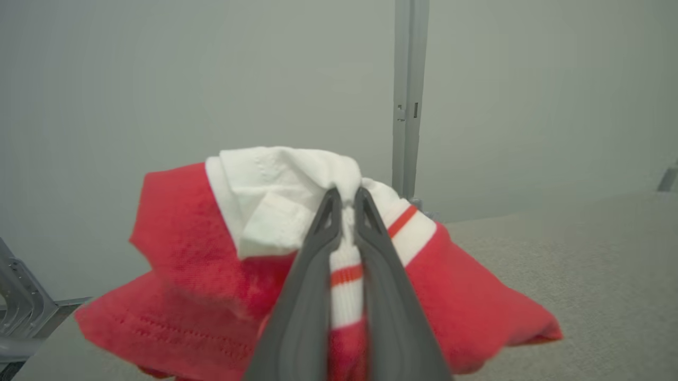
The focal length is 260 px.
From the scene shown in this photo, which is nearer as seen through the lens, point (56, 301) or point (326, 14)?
point (326, 14)

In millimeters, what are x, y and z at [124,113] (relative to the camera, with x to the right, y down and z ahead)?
(-386, -126, 453)

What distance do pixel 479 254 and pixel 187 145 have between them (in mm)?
532

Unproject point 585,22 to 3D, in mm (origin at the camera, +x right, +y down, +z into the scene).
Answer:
(483, -313, 469)

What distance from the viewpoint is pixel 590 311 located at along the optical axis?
0.827ft

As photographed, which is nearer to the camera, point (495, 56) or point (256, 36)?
point (256, 36)

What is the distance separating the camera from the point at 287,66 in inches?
17.80

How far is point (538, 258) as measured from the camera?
331 millimetres

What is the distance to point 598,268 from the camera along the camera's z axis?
0.308 m

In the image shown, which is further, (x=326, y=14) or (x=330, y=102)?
(x=330, y=102)

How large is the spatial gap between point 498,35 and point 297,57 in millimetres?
375

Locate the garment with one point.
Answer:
(201,253)

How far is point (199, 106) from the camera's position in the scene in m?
0.465

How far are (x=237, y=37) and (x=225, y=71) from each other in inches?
2.35

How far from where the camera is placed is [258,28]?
41.5 centimetres

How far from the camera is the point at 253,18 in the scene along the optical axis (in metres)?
0.408

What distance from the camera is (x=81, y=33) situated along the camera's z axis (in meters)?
0.388

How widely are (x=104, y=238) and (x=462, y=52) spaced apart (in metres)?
0.867
